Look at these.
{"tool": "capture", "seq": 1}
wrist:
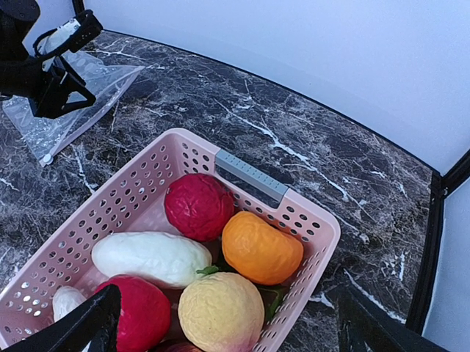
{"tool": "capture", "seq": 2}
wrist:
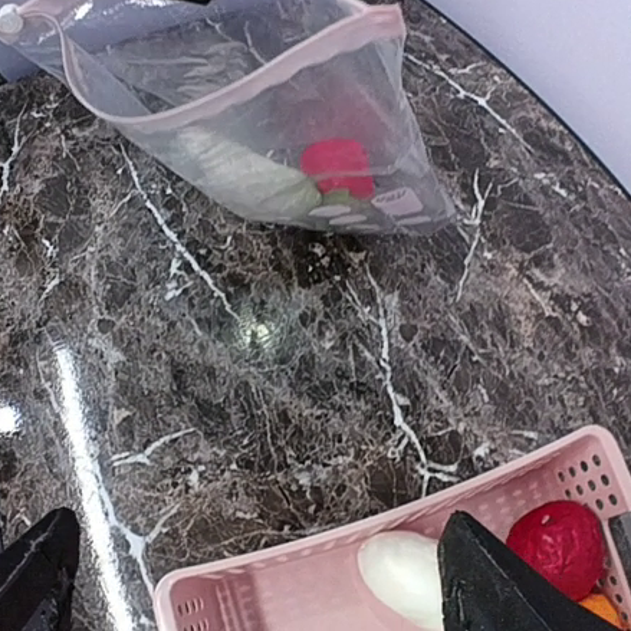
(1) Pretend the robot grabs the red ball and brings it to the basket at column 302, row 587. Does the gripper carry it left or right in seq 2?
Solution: left
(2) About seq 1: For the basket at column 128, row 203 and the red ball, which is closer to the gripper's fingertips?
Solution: the red ball
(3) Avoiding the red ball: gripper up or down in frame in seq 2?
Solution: up
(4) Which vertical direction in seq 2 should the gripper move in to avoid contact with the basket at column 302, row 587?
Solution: up
